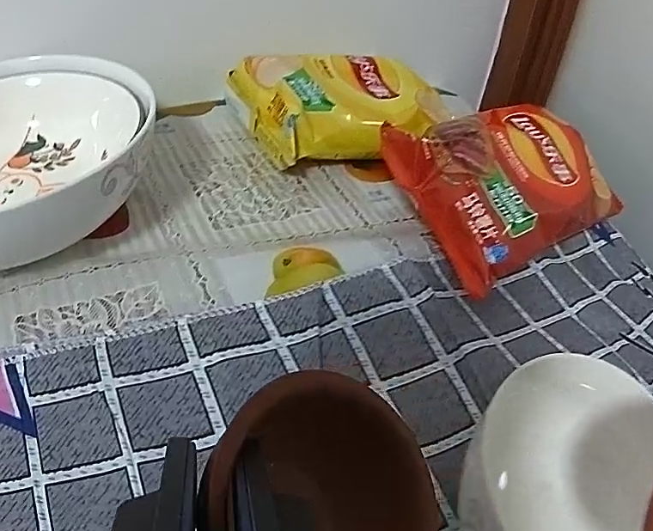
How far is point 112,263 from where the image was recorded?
279mm

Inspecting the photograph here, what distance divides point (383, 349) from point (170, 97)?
0.286 meters

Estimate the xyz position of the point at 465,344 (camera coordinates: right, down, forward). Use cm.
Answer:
(7.6, 4.1, 27.7)

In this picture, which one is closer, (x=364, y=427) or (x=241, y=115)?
(x=364, y=427)

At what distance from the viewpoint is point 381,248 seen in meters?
0.323

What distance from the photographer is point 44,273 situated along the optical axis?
264mm

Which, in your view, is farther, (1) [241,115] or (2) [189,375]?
(1) [241,115]

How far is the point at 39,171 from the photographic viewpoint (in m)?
0.311

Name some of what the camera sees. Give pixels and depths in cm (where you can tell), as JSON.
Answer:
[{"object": "grey checked tablecloth", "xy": [65, 411], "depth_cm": 20.9}, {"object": "printed lace-pattern cover", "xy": [220, 205]}]

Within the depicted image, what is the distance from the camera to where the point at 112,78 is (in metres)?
0.324

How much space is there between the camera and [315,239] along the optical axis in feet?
1.058

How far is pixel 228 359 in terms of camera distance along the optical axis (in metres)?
0.245

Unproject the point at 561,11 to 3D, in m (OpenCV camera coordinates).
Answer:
(0.276, -0.284, 0.504)

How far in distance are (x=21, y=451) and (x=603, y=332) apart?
348 mm

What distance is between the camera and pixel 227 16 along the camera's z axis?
1.320 ft

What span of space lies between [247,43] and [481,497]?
0.393m

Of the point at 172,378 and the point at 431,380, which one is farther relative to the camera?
the point at 431,380

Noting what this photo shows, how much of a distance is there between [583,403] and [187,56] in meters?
0.379
